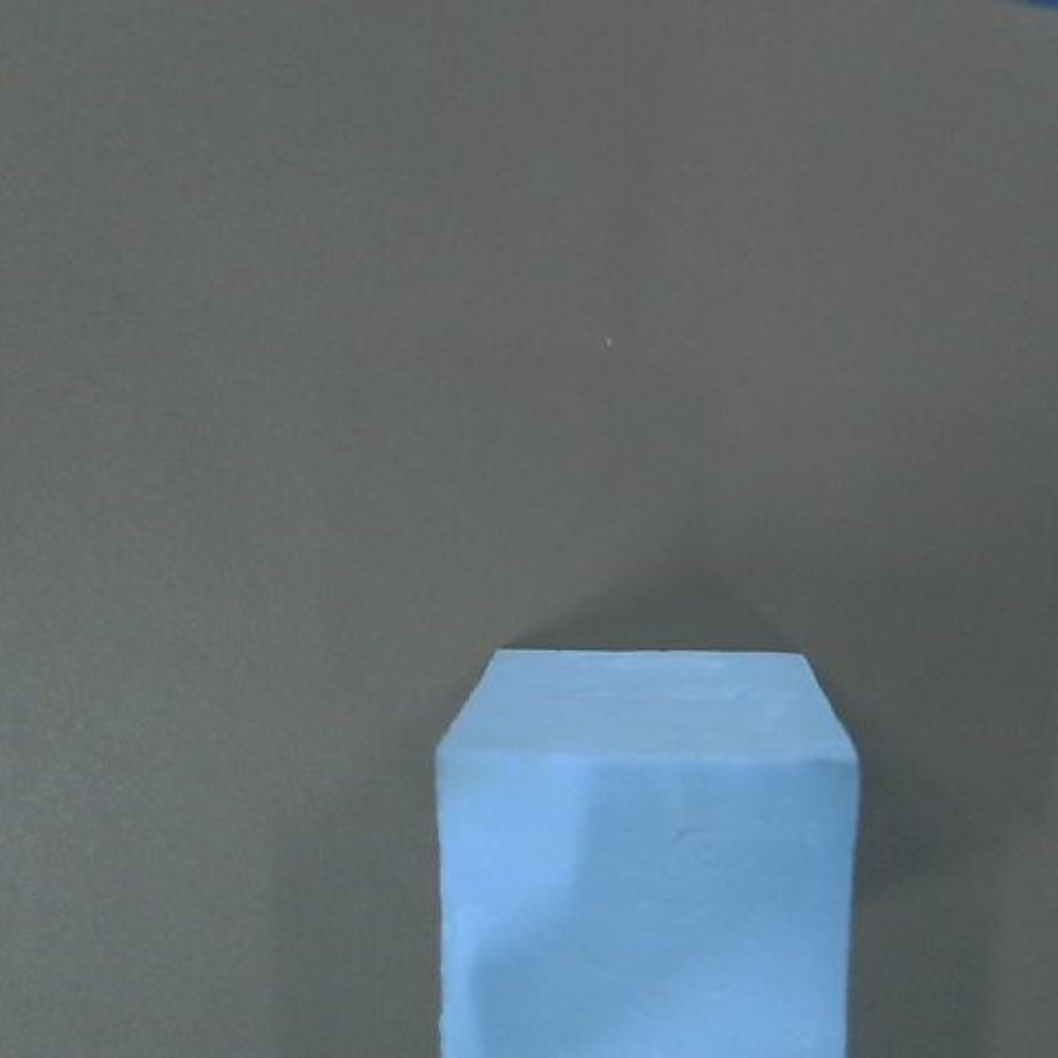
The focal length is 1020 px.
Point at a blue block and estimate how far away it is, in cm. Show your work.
Location: (649, 805)
Endpoints: (441, 854), (851, 854)
Apparent size = 851 - 441 = 410 px
Actual size ≈ 5.5 cm
Distance = focal length × actual size / apparent size = 1020 × 5.5 / 410 = 13.7 cm
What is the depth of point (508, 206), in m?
0.196
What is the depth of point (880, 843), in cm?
21.3
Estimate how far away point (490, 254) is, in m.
0.198
